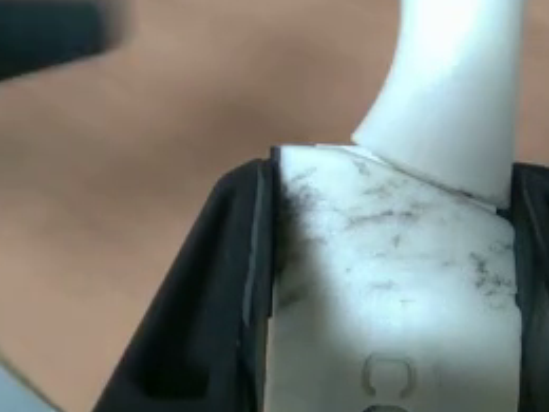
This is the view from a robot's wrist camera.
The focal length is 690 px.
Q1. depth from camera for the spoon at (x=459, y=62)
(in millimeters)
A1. The range from the camera to the spoon at (x=459, y=62) is 118 mm.

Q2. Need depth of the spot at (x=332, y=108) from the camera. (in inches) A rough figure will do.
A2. From the lens, the spot at (x=332, y=108) is about 25 in away.

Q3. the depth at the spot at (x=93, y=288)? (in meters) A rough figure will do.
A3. Measured from the camera, the spot at (x=93, y=288) is 0.56 m away.

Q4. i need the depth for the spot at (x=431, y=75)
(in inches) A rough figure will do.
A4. The z-distance from the camera to the spot at (x=431, y=75) is 5 in.

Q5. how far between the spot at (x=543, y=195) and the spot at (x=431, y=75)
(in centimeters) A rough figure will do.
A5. Between the spot at (x=543, y=195) and the spot at (x=431, y=75), the distance is 3 cm.

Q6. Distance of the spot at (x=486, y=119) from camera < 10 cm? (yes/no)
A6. No.

